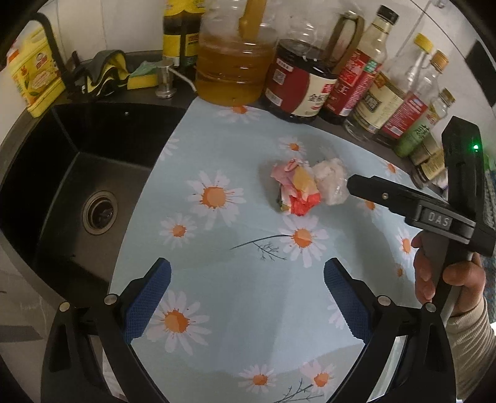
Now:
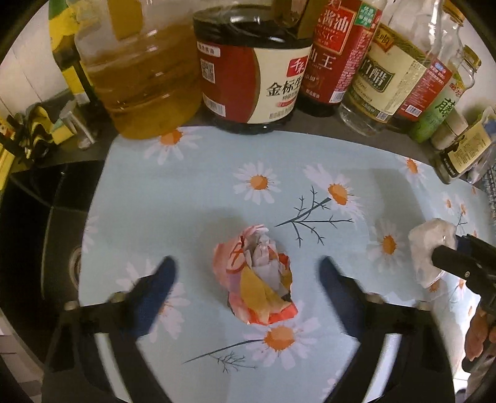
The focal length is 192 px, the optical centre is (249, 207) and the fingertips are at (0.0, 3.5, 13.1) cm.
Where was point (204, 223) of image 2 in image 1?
[260, 159]
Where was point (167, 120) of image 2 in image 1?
[237, 98]
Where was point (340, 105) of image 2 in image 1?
[346, 120]
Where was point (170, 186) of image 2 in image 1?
[238, 135]
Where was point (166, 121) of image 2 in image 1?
[236, 98]
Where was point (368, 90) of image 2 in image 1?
[364, 110]
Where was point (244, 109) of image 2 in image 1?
[292, 105]
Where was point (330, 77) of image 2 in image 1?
[343, 99]
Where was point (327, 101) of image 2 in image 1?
[338, 113]
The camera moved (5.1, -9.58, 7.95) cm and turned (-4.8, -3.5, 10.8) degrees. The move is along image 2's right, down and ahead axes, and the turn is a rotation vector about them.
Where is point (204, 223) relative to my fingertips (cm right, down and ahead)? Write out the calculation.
Match in image 1: (260, 159)
Lens distortion: small
With the camera's turn undone = (260, 159) rotated by (4.8, 3.5, -10.8) degrees = (261, 139)
Disparity in y = 139 - 223 = -84 px
Pixels from centre = 139 - 207 = -68 px
Depth = (focal length * move down - pixels from centre * move ahead) / disparity = (192 * (-9.58) - (-68) * 7.95) / (-84) = (-1839.36 - (-540.6)) / (-84) = -1298.76 / (-84) = 15.5 cm
Right of the camera = (x - centre x) * depth / focal length = (204 - 249) * 15.5 / 192 = -3.6 cm
Down from the camera = (y - centre y) * depth / focal length = (223 - 207) * 15.5 / 192 = 1.3 cm
Offset = (right, down, depth) - fingertips = (-3.6, 1.3, 15.5) - (0.0, 3.5, 13.1) = (-3.6, -2.2, 2.4) cm
Between the fingers? no
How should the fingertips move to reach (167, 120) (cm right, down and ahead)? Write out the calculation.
Match in image 1: (237, 98)
Lens distortion: too large to triangulate
Estimated depth: about 16.7 cm
Right of the camera: about -8.2 cm
Down from the camera: about -8.8 cm
Offset = (right, down, depth) - fingertips = (-8.2, -8.8, 16.7) - (0.0, 3.5, 13.1) = (-8.2, -12.3, 3.6) cm
Between the fingers? no
